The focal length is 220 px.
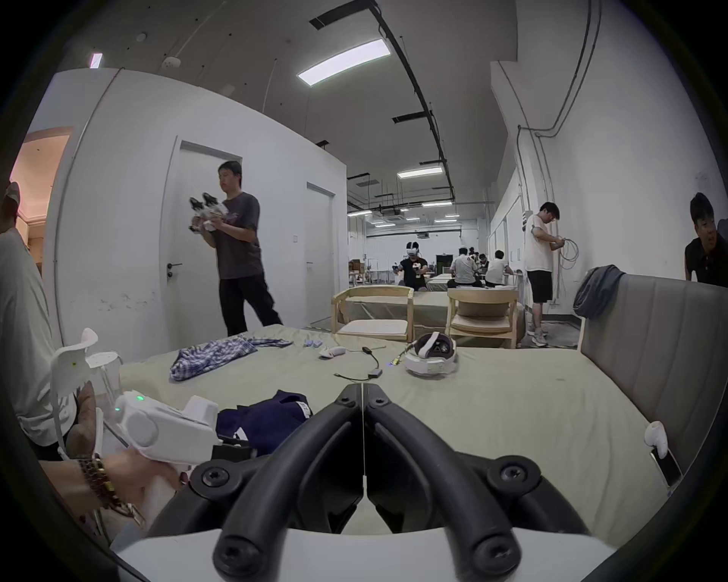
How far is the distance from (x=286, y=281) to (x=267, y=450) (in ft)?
8.869

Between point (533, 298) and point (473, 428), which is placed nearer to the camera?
point (473, 428)

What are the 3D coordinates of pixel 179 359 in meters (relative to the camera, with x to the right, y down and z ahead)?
(-0.790, 0.289, 0.672)

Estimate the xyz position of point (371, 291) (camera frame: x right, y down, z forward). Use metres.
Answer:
(0.061, -0.003, 1.770)

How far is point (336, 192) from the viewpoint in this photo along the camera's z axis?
3785 mm

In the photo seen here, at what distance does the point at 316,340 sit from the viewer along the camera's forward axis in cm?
116.2

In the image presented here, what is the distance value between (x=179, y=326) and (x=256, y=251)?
1133mm

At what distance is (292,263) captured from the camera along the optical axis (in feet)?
9.606

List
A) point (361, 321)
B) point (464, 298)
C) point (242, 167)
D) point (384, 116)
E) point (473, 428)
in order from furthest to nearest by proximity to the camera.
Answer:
point (384, 116)
point (242, 167)
point (361, 321)
point (464, 298)
point (473, 428)

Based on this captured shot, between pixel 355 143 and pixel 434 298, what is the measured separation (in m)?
6.149

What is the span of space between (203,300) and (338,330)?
1.512 m

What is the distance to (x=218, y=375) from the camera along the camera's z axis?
679mm

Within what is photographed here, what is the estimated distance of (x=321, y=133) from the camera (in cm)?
533.4

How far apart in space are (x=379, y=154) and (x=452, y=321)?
7054 mm

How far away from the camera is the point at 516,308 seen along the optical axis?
1.337m

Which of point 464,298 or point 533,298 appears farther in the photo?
point 533,298

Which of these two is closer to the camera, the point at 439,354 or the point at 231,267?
the point at 439,354

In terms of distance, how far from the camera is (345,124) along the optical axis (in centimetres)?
496.7

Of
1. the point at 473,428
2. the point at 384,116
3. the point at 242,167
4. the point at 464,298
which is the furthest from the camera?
the point at 384,116

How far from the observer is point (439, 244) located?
22.688 ft

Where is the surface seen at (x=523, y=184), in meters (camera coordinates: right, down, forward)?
(3.058, -2.059, 3.049)

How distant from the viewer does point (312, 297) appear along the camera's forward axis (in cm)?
341.4

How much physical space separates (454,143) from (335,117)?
3.672 metres
